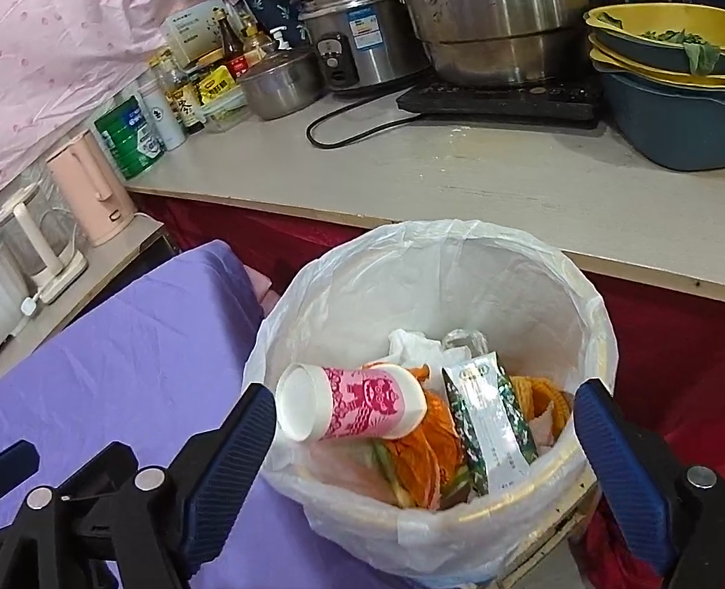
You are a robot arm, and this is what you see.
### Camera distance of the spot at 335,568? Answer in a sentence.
The distance between the lens and the spot at 335,568 is 26.0 cm.

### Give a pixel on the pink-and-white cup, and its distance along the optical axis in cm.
350,399, 27.0 cm

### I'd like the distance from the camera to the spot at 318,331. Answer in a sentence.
Measured from the camera, the spot at 318,331 is 37.4 cm away.

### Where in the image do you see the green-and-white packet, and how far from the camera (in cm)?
489,428, 31.0 cm

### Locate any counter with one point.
561,196

